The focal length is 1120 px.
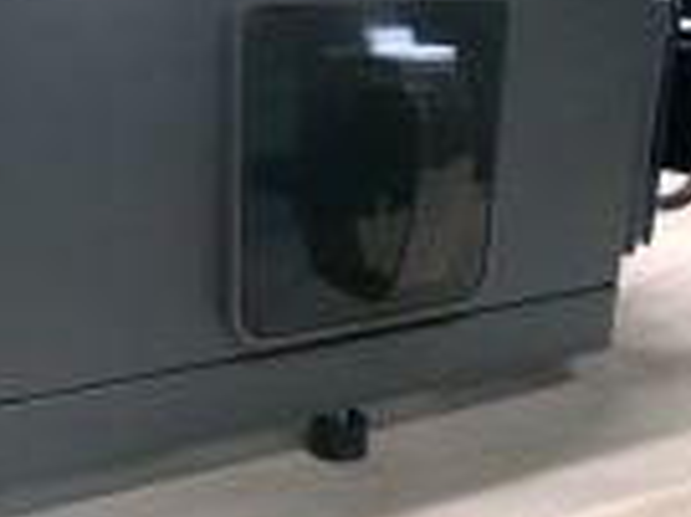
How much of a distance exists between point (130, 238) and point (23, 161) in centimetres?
3.3

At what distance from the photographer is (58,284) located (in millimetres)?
234

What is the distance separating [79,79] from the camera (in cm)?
22.6

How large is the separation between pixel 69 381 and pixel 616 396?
183 mm

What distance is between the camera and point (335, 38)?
263 mm

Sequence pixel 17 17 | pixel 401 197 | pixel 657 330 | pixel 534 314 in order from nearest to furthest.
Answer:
pixel 17 17
pixel 401 197
pixel 534 314
pixel 657 330

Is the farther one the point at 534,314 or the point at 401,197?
the point at 534,314

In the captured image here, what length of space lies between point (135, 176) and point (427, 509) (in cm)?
10.6

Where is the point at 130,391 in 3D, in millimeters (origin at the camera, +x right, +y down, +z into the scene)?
(-50, 31, 254)

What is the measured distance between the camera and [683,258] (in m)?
0.54

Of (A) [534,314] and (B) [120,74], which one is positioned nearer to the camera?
(B) [120,74]

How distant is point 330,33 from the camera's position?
0.852 feet

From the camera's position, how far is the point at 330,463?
29.6cm

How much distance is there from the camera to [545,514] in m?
0.28

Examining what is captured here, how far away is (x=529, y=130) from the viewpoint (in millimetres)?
318

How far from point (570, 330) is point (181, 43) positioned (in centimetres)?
16.4

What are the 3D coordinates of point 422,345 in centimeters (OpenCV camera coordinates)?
(1.9, 2.4, 31.3)

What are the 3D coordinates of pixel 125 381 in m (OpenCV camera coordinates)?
(-0.051, 0.028, 0.253)

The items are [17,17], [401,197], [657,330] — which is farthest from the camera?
[657,330]

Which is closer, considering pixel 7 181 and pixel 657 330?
pixel 7 181

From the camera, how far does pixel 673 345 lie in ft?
1.35

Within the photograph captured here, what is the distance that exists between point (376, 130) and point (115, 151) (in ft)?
0.20

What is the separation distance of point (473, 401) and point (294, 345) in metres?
0.09
